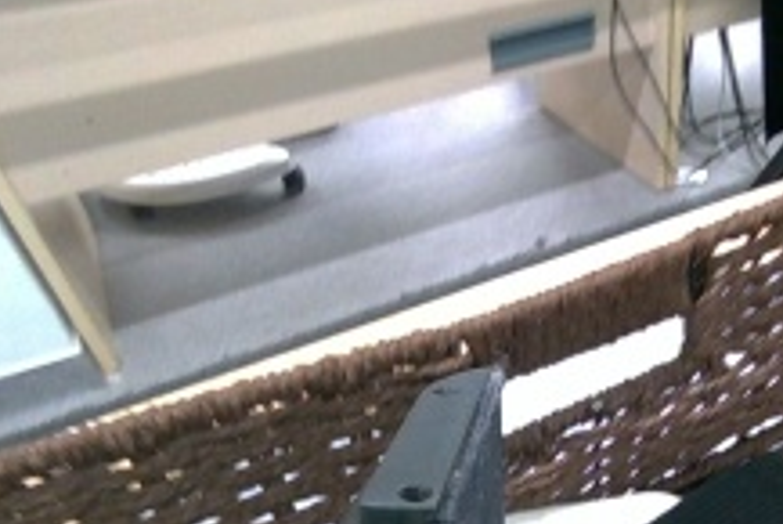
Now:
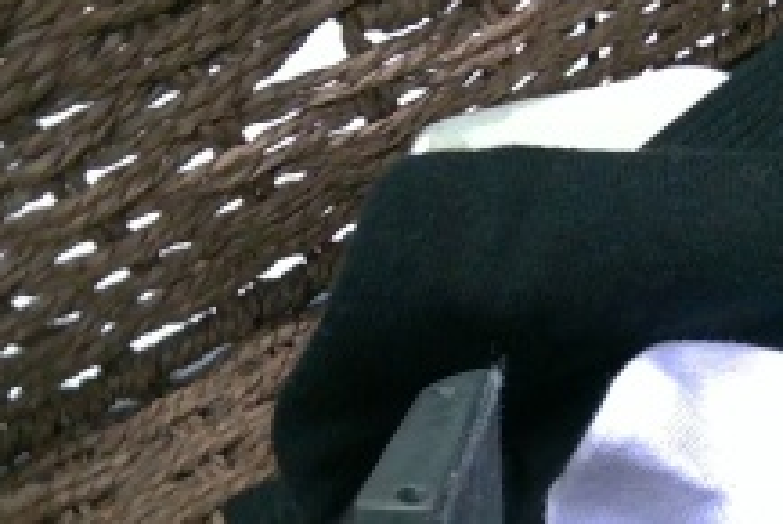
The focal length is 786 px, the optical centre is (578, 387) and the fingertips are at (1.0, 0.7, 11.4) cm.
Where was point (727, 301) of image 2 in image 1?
out of view
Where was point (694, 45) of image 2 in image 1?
[661, 476]
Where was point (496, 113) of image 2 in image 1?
[537, 514]
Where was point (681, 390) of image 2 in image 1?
out of view
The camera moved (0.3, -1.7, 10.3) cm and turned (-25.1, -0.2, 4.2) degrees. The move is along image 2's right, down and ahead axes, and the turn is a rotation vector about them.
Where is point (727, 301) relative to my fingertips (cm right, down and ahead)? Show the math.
In image 1: out of view, so can't triangulate
Depth by eye ~ 12.2 cm
Right of the camera = (x - centre x) * depth / focal length = (727 - 578) * 12.2 / 786 = 2.3 cm
Down from the camera = (y - centre y) * depth / focal length = (301 - 387) * 12.2 / 786 = -1.3 cm
From the fingertips = (right, down, depth) - fingertips = (2.3, -1.3, 12.2) - (1.0, 0.7, 11.4) = (1.3, -2.0, 0.8) cm
Between the fingers? maybe
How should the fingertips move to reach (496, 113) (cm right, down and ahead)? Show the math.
In image 1: (537, 514)
Lens distortion: too large to triangulate
Depth by eye ~ 16.8 cm
Right of the camera = (x - centre x) * depth / focal length = (496 - 578) * 16.8 / 786 = -1.8 cm
Down from the camera = (y - centre y) * depth / focal length = (113 - 387) * 16.8 / 786 = -5.9 cm
From the fingertips = (right, down, depth) - fingertips = (-1.8, -5.9, 16.8) - (1.0, 0.7, 11.4) = (-2.8, -6.6, 5.4) cm
Between the fingers? no
